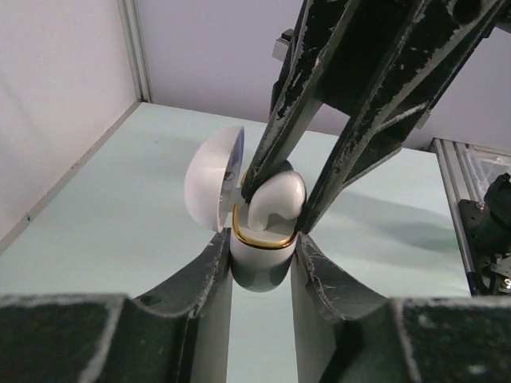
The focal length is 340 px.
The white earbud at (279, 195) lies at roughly 10.8 centimeters from the camera.
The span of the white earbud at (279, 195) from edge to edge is 1.2 centimeters.
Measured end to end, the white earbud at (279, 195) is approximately 2.0 centimeters.
